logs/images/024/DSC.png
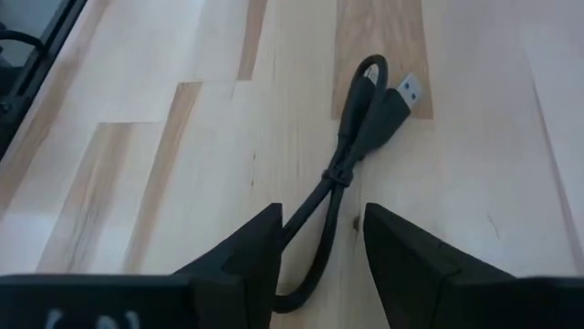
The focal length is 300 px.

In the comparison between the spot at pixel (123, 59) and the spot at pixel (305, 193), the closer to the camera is the spot at pixel (305, 193).
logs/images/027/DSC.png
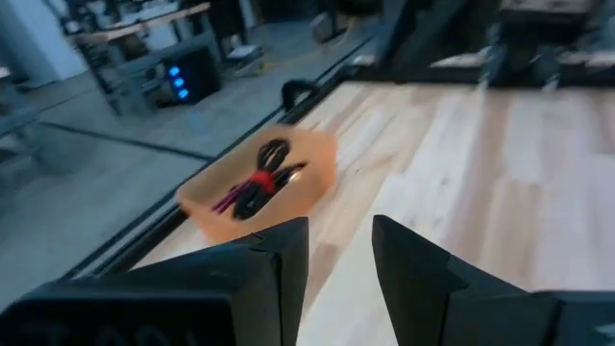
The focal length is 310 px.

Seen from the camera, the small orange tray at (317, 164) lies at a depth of 38.9cm.
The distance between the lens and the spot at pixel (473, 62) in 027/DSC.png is 68.8cm.
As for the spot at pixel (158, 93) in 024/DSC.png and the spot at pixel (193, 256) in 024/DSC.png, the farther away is the spot at pixel (158, 93) in 024/DSC.png.
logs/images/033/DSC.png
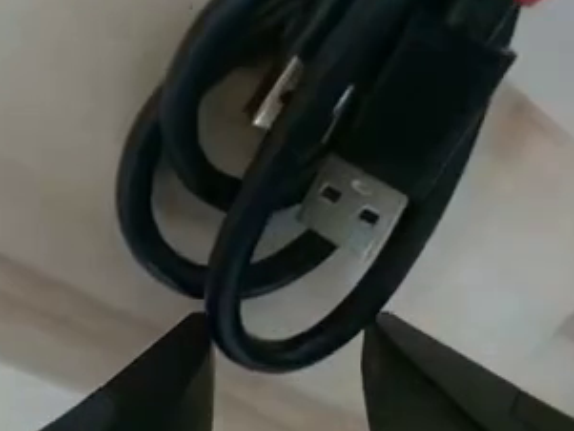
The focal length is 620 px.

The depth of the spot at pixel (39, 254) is 10.5cm.
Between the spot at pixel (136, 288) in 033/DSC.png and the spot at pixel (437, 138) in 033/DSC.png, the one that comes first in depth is the spot at pixel (437, 138) in 033/DSC.png.
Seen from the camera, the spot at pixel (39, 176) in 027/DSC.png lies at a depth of 268.1cm.
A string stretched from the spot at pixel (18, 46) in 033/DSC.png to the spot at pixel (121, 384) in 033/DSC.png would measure 5.3cm.
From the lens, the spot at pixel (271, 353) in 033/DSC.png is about 10.3cm away.
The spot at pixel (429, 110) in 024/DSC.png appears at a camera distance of 13.3cm.
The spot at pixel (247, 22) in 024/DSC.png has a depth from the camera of 17.7cm.
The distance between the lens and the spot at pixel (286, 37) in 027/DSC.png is 503.8cm.
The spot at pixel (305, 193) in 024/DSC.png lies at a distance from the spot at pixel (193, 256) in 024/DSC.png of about 5.4cm.
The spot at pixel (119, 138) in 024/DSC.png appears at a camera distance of 15.7cm.
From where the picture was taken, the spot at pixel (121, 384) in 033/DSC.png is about 7.4cm away.
